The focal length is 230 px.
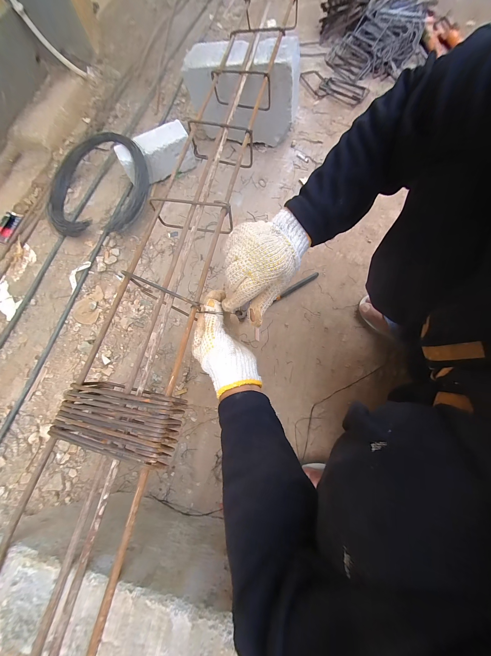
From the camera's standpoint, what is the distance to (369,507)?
12.8 centimetres

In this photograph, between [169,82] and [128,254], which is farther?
[169,82]

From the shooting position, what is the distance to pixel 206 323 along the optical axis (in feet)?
1.005

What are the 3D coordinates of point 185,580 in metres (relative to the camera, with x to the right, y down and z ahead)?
(-0.069, 0.289, 0.262)

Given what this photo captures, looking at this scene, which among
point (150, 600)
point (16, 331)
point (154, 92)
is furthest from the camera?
point (154, 92)

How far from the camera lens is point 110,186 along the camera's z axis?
693 mm

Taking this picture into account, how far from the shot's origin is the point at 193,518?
390 mm

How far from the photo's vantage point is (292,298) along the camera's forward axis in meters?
0.551

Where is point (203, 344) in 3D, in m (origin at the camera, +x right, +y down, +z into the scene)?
(-0.054, 0.022, 0.292)

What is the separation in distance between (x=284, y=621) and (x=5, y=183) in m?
1.136

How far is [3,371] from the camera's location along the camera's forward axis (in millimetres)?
519

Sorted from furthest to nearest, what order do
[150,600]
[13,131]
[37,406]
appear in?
1. [13,131]
2. [37,406]
3. [150,600]

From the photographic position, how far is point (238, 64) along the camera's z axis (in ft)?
1.770

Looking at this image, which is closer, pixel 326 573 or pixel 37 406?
pixel 326 573

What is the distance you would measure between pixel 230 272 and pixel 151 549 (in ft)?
1.210

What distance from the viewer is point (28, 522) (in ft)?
0.969

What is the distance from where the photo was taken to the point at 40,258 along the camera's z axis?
614mm

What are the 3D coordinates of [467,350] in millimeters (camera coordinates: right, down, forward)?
(182, 19, 188)

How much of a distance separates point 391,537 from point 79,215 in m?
0.890

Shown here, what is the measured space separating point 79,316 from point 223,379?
492mm

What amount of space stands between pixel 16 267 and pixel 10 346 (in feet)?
0.726

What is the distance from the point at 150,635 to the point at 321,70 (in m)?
1.364

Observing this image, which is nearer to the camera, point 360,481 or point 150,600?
point 360,481
